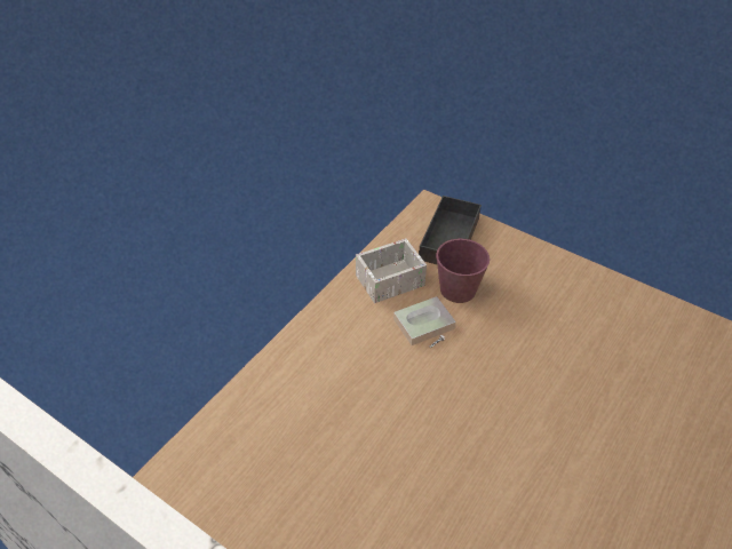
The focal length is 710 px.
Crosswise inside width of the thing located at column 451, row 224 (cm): 6.9
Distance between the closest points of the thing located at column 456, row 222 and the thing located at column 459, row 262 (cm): 1.0
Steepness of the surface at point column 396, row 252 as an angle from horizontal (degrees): 90
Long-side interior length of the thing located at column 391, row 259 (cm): 8.4
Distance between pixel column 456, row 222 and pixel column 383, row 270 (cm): 18.8
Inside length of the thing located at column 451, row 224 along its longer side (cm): 14.1
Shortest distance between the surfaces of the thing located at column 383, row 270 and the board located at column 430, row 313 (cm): 4.3
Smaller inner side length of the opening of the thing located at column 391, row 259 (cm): 6.1
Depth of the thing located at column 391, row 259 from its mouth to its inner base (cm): 4.4
